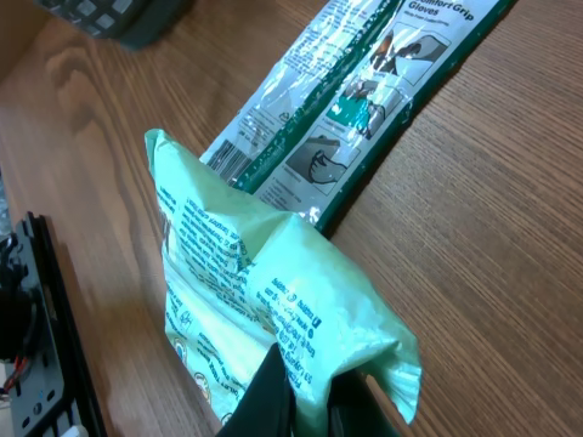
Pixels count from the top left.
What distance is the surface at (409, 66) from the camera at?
0.266 m
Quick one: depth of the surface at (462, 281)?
0.221 m
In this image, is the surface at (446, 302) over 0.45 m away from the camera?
no
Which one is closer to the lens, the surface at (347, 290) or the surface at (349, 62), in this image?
the surface at (347, 290)
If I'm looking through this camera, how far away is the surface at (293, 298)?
0.083 m
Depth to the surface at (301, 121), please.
0.308 m
